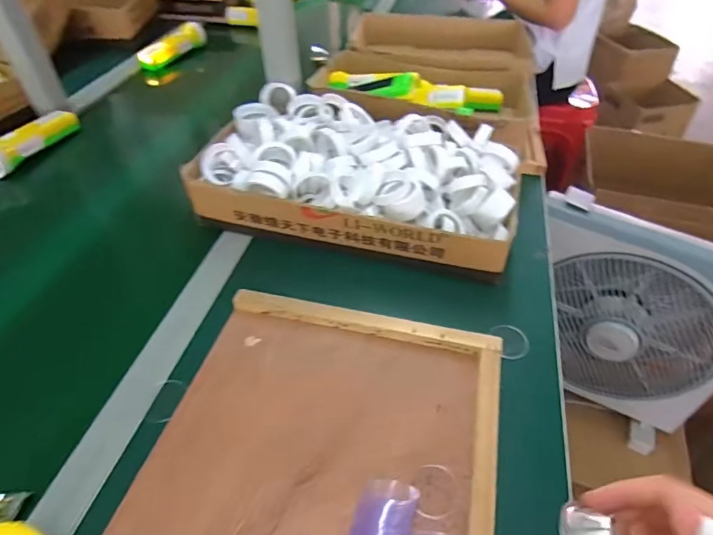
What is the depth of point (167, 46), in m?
1.011
